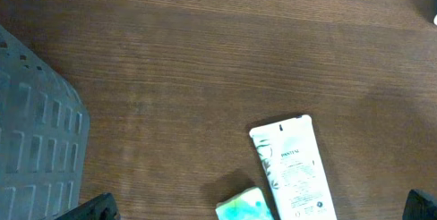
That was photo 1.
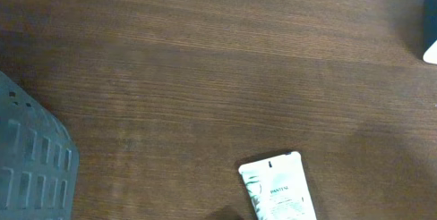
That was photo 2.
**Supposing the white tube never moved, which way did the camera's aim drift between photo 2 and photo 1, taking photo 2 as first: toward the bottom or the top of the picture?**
The bottom.

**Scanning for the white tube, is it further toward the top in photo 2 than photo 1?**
No.

